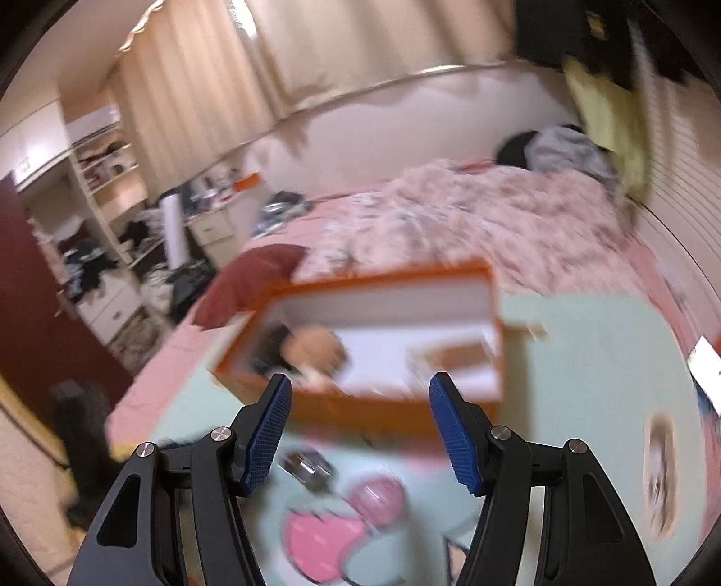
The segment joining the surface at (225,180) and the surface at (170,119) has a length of 0.72 meters.
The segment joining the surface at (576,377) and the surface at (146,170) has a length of 2.73 meters.
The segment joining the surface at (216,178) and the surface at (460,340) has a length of 2.14 meters.
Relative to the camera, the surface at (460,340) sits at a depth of 0.24 meters.
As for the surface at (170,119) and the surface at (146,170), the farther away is the surface at (146,170).
